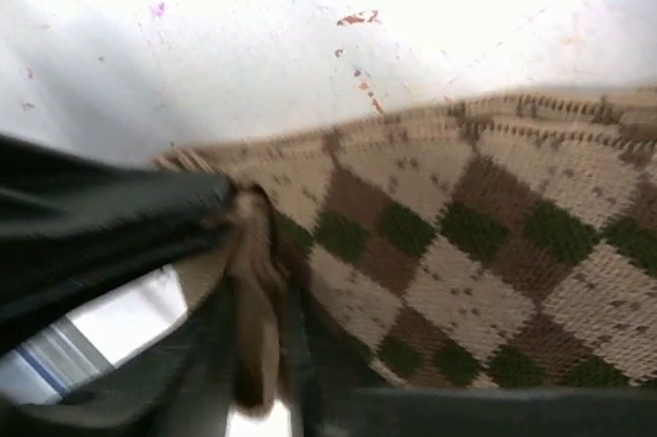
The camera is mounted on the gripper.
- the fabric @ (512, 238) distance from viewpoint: 10.1 cm.
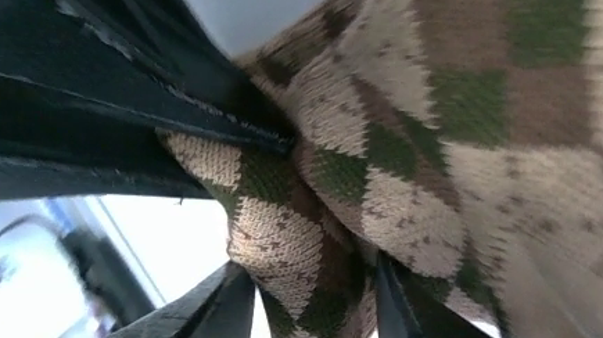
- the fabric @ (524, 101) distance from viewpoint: 8.4 cm.
